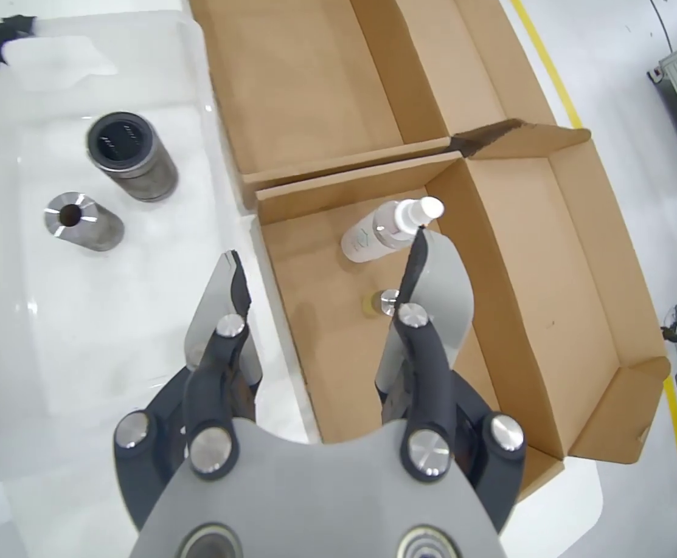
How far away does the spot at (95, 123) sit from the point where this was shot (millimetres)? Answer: Approximately 198 millimetres.
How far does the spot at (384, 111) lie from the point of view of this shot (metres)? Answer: Approximately 0.333 metres.
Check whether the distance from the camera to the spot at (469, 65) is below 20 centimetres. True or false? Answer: False.
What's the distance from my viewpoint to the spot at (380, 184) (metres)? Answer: Approximately 0.281 metres.
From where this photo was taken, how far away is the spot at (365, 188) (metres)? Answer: Approximately 0.280 metres.
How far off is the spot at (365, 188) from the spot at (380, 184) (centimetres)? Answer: Approximately 1.6 centimetres.
